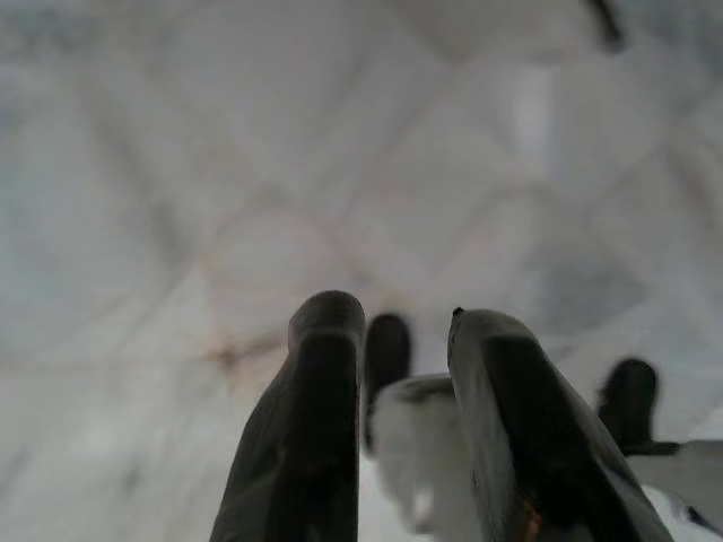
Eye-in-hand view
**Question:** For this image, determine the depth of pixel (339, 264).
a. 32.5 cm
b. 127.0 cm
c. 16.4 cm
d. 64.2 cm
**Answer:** d. 64.2 cm

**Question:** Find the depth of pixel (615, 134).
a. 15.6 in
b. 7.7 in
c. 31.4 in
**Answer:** c. 31.4 in

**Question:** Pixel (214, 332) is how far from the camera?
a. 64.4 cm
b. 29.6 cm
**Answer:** a. 64.4 cm

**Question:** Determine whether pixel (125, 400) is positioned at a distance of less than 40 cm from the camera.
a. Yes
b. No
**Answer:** b. No

